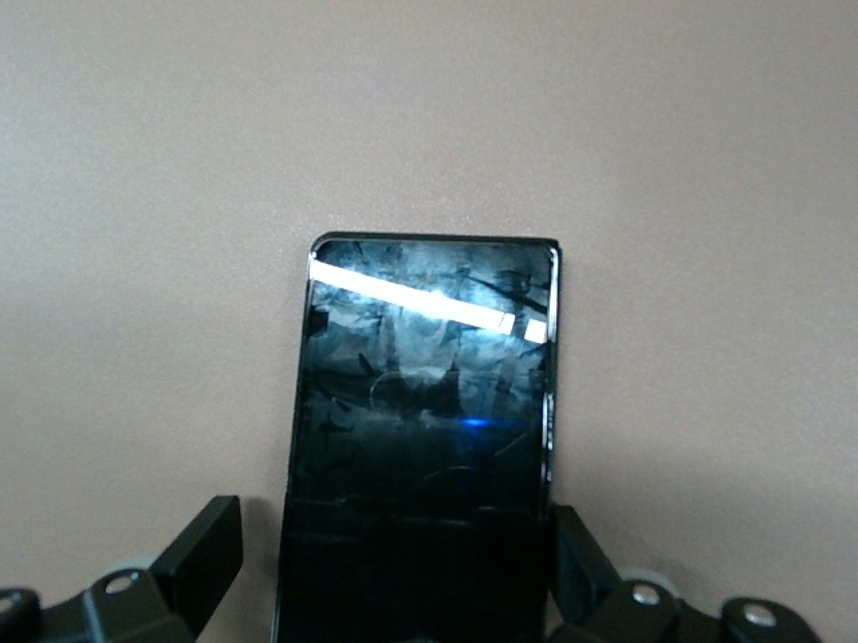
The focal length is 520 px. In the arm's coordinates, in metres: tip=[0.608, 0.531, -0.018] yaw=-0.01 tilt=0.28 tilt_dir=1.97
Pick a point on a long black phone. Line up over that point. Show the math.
Long black phone: pixel (421, 442)
Where the gripper would land: (398, 512)
Error right in the image: about 0.012 m
Error up in the image: about 0.023 m
Image right, in the arm's axes = (cos(yaw), sin(yaw)) = (cos(-0.01), sin(-0.01)) = (1.000, -0.010)
Image up, in the arm's axes = (-sin(yaw), cos(yaw)) = (0.010, 1.000)
Move = error right * image right + error up * image up = 0.012 * (1.000, -0.010) + 0.023 * (0.010, 1.000) = (0.012, 0.023) m
Target = tip + move = (0.608, 0.531) + (0.012, 0.023) = (0.620, 0.554) m
Distance to move = sqrt(0.012^2 + 0.023^2) = 0.026 m
Already lined up (within 0.02 m)? 0.026 >= 0.02, so no
